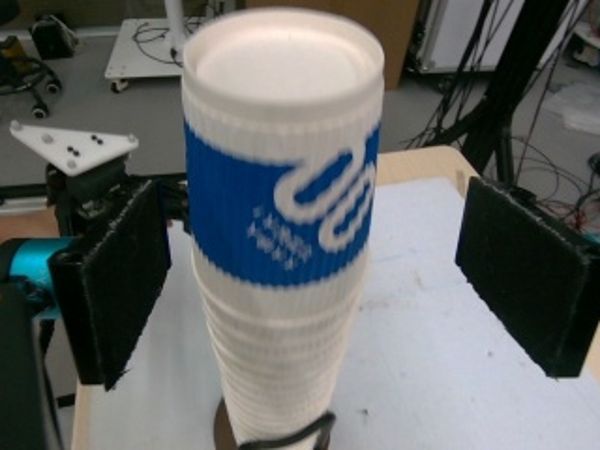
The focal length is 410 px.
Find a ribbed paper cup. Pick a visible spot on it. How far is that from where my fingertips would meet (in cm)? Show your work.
Where the fingertips would meet: at (313, 255), depth ≈ 11.2 cm
Ribbed paper cup: at (282, 79), depth ≈ 11.2 cm
Forward = object depth − fingertip depth = 11.2 − 11.2 = 0.0 cm
Right of the fingertips ≈ -0.9 cm
Down from the fingertips ≈ -4.8 cm
Total distance = √(forward² + right² + down²) = √(0.0² + (-0.9)² + (-4.8)²) = 4.9 cm
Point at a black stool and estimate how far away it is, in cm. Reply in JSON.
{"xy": [6, 75], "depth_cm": 174.4}
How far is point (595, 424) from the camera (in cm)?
39.0
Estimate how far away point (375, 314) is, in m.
0.464
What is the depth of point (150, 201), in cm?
9.8
